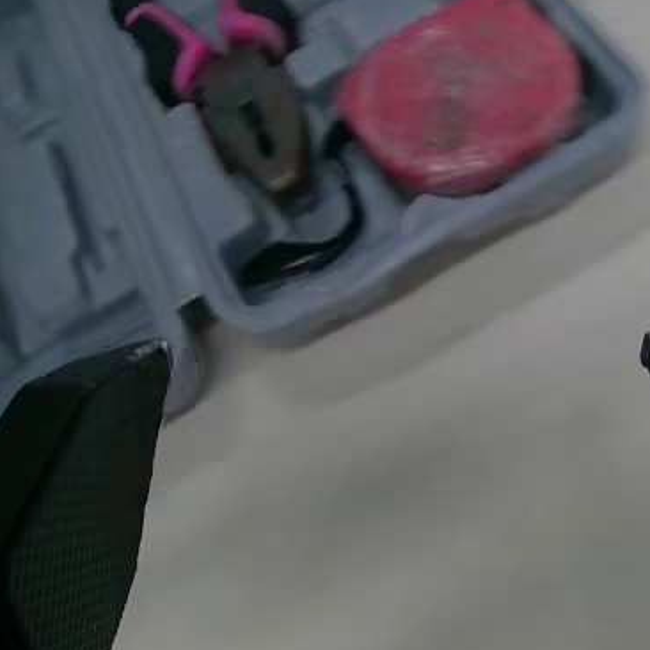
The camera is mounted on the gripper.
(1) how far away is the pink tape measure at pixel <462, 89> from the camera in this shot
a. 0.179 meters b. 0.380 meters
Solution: a. 0.179 meters
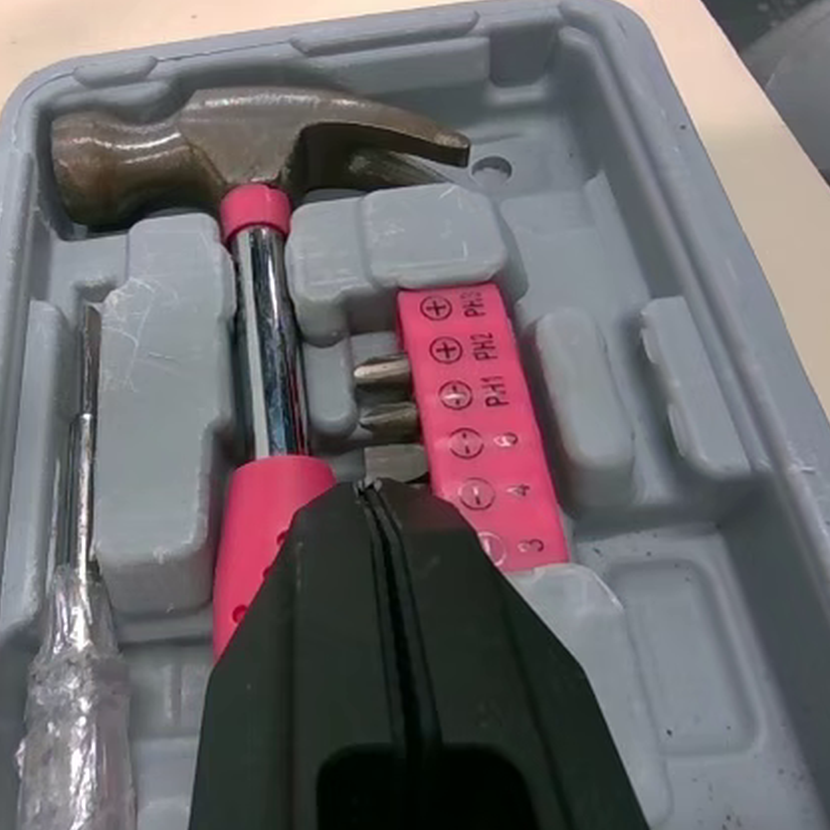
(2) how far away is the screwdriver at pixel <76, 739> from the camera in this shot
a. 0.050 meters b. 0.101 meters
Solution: b. 0.101 meters
